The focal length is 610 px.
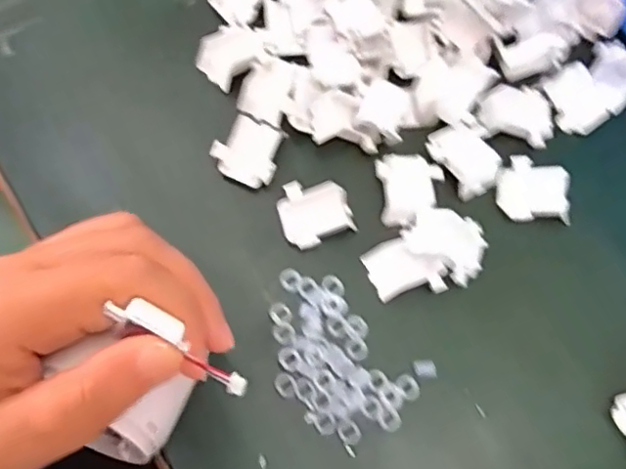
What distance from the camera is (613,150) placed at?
30.8 cm

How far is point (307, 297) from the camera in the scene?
277 millimetres

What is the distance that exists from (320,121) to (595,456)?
19.4 cm

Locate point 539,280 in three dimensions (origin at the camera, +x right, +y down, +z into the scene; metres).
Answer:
(0.106, 0.022, 0.289)

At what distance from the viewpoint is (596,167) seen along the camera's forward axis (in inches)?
12.02

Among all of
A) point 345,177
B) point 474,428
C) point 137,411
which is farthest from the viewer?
point 345,177

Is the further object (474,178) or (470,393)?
(474,178)

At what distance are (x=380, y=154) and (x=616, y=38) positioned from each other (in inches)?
5.54

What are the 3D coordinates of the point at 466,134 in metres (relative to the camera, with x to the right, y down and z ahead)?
(0.076, -0.050, 0.305)

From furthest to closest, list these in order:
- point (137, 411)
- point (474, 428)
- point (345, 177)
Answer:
point (345, 177), point (474, 428), point (137, 411)

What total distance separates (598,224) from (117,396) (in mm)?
234

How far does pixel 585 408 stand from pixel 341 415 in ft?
0.354

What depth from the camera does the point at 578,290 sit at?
0.949 feet

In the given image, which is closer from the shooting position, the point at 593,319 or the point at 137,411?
the point at 137,411

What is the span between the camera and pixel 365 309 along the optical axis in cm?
27.9

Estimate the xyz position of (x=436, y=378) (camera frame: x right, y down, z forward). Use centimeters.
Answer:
(5.5, 6.4, 27.1)

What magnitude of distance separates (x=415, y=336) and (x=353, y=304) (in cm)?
3.1

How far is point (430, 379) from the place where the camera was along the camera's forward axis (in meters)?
0.270

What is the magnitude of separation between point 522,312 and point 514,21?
5.80 inches

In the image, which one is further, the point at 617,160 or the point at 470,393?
the point at 617,160

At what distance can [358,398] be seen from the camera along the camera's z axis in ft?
0.867

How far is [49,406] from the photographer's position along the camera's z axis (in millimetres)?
179

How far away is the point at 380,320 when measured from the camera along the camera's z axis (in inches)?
10.94
